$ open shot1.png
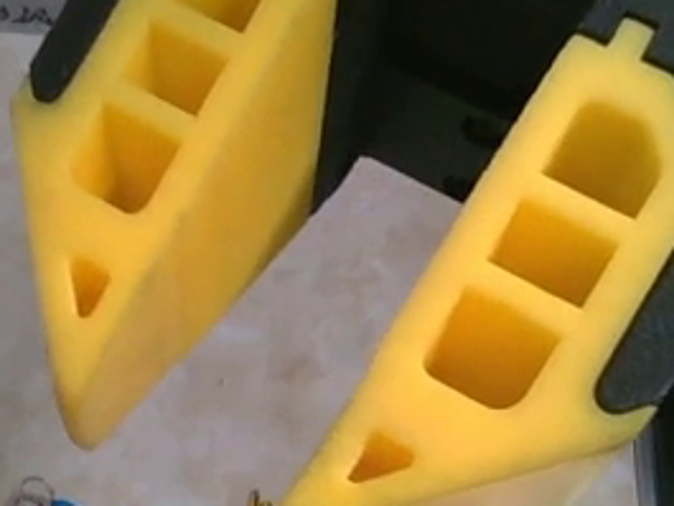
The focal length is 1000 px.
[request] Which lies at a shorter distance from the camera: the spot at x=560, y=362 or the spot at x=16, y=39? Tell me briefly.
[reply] The spot at x=560, y=362 is closer to the camera.
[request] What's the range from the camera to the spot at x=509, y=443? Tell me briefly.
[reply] Close to 0.098 m.
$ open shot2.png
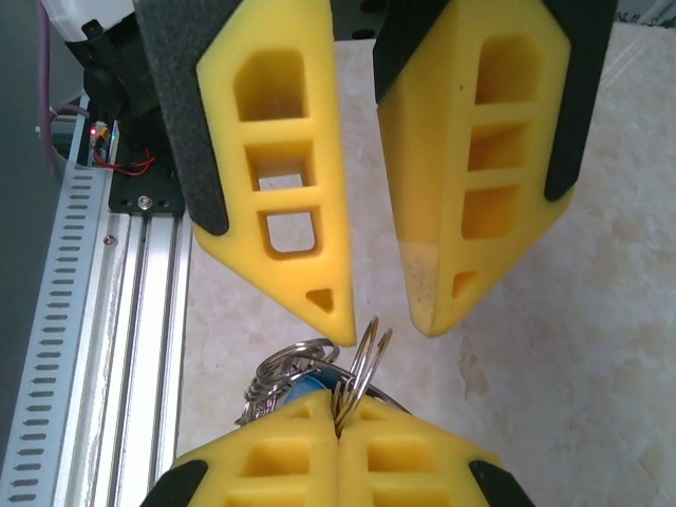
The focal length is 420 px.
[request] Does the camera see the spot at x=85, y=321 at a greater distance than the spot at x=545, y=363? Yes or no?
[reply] No.
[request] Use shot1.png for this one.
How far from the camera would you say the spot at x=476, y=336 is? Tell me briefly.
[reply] 0.106 m or so.
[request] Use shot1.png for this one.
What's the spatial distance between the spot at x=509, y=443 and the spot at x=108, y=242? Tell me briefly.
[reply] Approximately 0.047 m.
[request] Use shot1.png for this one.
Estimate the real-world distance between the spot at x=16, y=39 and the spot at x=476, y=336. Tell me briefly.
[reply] They're about 0.686 m apart.
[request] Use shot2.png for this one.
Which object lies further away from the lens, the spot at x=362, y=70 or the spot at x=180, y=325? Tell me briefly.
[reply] It would be the spot at x=362, y=70.
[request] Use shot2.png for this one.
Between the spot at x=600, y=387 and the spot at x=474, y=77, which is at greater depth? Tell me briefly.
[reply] The spot at x=600, y=387 is further away.
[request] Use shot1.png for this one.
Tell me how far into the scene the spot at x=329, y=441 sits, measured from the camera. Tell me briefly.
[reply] 0.100 m, roughly.
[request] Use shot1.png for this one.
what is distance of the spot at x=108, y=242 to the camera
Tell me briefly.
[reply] The depth is 0.107 m.
